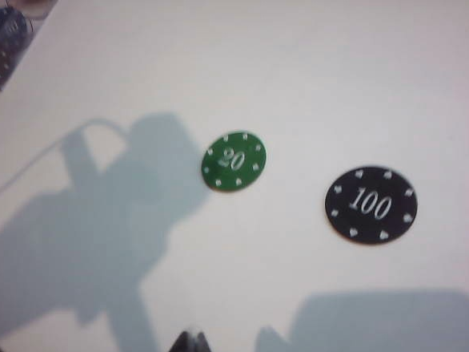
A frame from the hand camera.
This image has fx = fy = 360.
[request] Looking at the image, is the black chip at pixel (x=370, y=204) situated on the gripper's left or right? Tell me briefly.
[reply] For the black chip at pixel (x=370, y=204), it's right.
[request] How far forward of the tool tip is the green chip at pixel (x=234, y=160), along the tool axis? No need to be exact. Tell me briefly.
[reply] Approx. 5 in.
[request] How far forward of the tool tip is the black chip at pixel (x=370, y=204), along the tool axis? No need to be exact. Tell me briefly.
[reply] 3 in from the fingertips.
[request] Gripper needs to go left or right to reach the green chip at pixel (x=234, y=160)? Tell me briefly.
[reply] Right for the green chip at pixel (x=234, y=160).
